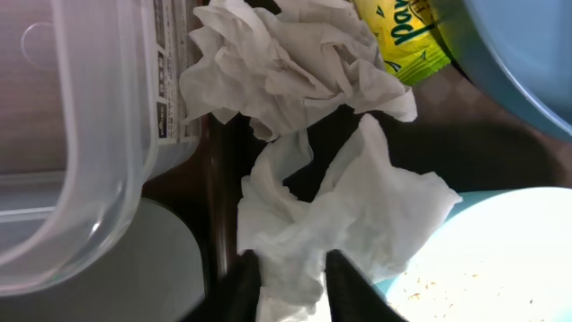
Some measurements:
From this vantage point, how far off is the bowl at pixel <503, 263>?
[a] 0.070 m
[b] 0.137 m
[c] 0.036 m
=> b
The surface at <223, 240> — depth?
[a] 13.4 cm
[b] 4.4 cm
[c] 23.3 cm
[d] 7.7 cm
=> a
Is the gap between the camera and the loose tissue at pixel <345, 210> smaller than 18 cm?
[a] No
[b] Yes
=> b
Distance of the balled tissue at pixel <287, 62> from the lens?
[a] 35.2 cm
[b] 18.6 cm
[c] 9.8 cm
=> c
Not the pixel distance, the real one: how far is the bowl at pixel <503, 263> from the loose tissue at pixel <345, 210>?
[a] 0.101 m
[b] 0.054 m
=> a
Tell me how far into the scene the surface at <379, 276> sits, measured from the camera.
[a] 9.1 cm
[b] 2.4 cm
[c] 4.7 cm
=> a
